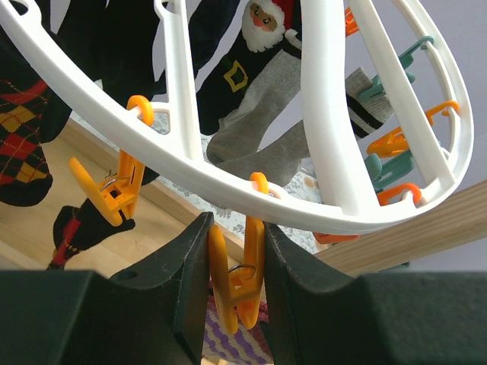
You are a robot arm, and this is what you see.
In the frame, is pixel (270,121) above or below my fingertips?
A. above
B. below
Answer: A. above
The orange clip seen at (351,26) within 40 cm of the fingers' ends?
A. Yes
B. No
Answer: A. Yes
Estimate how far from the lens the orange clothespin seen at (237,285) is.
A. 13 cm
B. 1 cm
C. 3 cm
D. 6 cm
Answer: A. 13 cm
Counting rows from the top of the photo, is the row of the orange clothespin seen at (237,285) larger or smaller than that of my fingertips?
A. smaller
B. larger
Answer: B. larger
